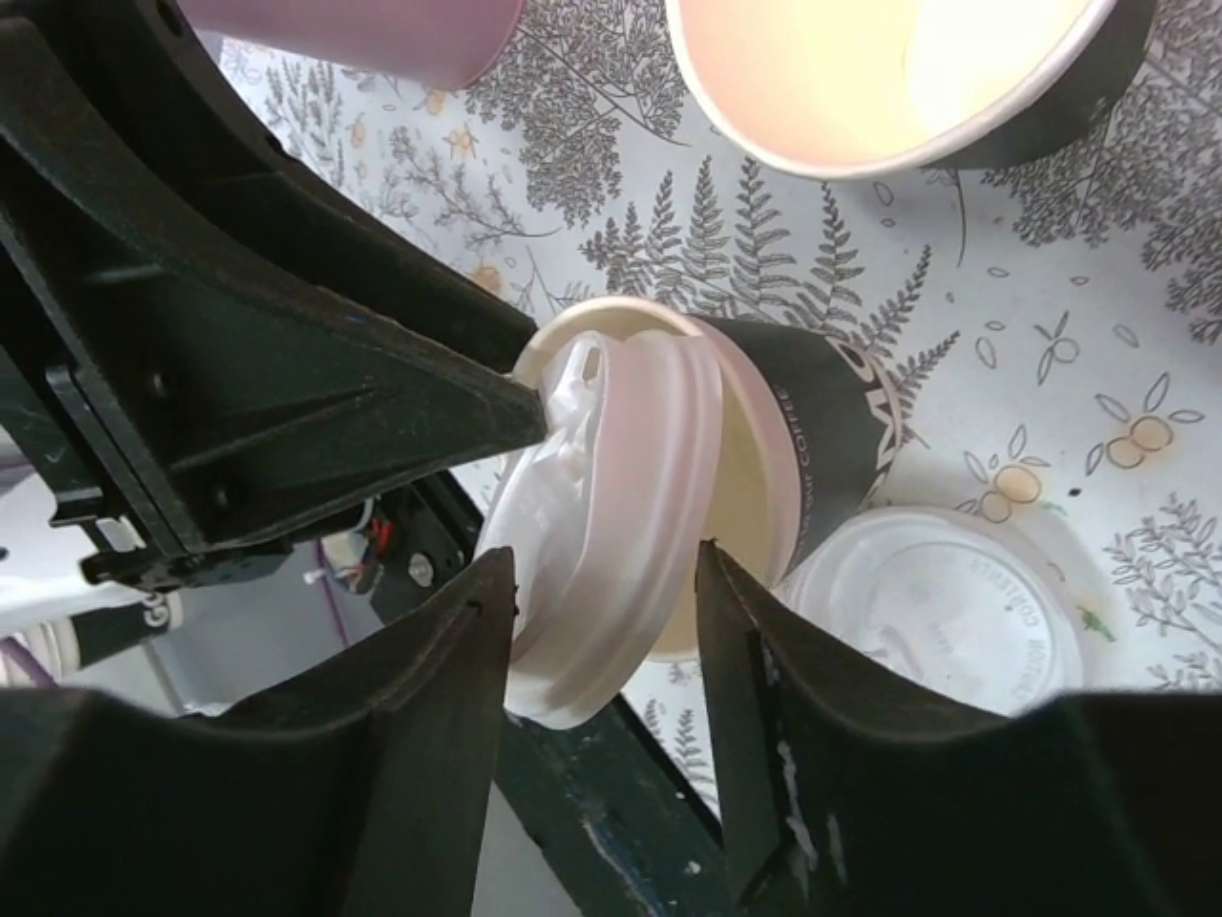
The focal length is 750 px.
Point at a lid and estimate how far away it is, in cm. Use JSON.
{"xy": [600, 507], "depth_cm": 14.7}
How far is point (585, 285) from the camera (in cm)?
32.2
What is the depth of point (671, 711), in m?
0.336
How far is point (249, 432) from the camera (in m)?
0.160
